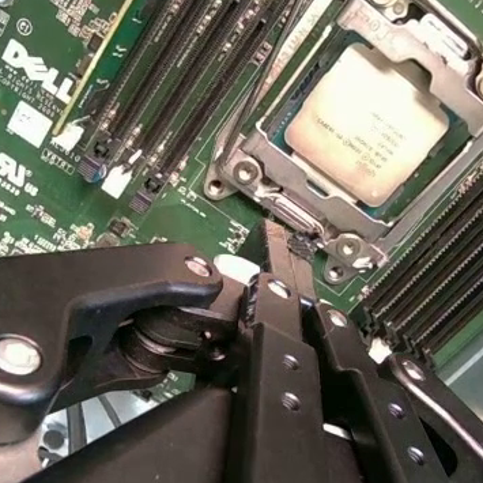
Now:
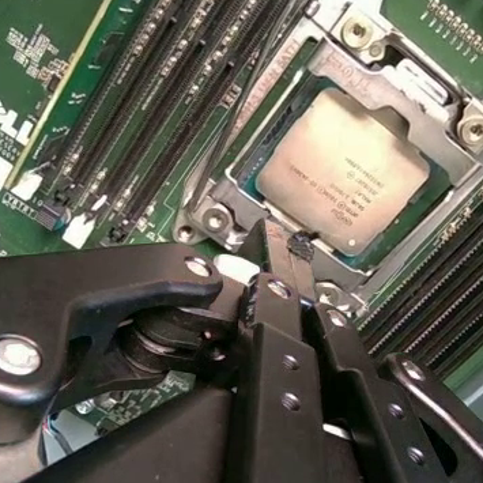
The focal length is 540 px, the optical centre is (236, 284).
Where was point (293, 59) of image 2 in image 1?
[321, 17]
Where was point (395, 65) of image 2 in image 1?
[418, 20]
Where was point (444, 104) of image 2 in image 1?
[464, 57]
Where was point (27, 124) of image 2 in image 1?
[67, 81]
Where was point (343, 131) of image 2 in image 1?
[368, 84]
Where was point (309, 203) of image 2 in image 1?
[335, 155]
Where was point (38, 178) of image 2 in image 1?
[80, 130]
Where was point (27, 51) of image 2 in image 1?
[70, 10]
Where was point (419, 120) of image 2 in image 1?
[441, 72]
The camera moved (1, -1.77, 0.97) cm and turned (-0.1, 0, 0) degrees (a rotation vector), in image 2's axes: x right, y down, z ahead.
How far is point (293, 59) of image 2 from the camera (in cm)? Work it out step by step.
In image 1: (321, 17)
Lens distortion: small
Corrected for the turn = (321, 17) rotated by (0.1, 0, 0) degrees = (321, 16)
Parallax in y = 16 - 59 = -43 px
Pixels from centre = 16 - 284 = -268 px
Depth = (focal length * move down - pixels from centre * move ahead) / parallax = (540 * (-1.77) - (-268) * 0.97) / (-43) = (-955.8 - (-259.96)) / (-43) = -695.84 / (-43) = 16.2 cm
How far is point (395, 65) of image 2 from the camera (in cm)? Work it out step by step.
In image 1: (418, 20)
Lens distortion: small
Corrected for the turn = (418, 20) rotated by (0.1, 0, 0) degrees = (418, 19)
Parallax in y = 19 - 65 = -46 px
Pixels from centre = 19 - 284 = -265 px
Depth = (focal length * move down - pixels from centre * move ahead) / parallax = (540 * (-1.77) - (-265) * 0.97) / (-46) = (-955.8 - (-257.05)) / (-46) = -698.75 / (-46) = 15.2 cm
